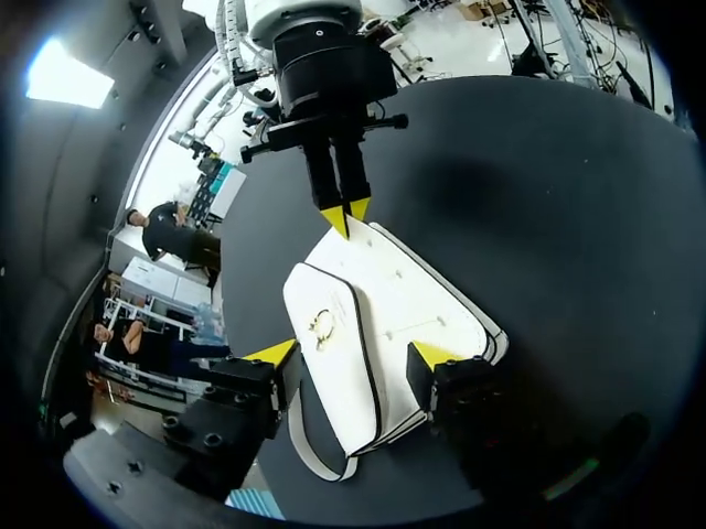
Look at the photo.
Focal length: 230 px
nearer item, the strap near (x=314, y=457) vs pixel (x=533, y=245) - pixel (x=533, y=245)
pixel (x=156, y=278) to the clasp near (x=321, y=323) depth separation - 335 centimeters
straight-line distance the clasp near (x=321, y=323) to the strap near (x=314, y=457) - 17 centimeters
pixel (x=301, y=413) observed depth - 24 centimeters
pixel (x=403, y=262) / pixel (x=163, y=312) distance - 468 centimeters
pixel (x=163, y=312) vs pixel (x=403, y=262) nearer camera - pixel (x=403, y=262)
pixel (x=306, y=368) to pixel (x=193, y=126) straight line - 158 centimeters
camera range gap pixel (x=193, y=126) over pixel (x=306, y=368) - 77 centimeters
